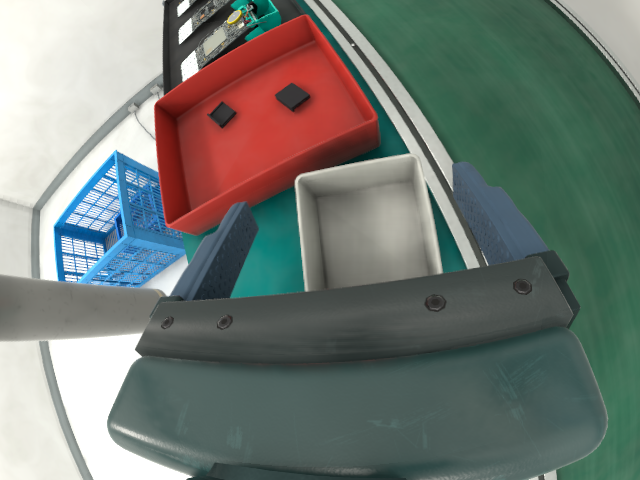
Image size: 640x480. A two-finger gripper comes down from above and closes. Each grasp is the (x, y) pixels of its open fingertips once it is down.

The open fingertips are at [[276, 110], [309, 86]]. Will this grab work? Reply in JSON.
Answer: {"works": true}

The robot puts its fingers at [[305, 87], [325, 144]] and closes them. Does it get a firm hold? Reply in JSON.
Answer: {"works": false, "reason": "slips"}

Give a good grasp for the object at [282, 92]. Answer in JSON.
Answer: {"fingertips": [[276, 113], [309, 83]]}

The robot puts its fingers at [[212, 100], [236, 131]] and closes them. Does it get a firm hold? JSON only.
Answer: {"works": false, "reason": "blocked"}

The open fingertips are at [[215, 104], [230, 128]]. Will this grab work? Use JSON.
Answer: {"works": true}

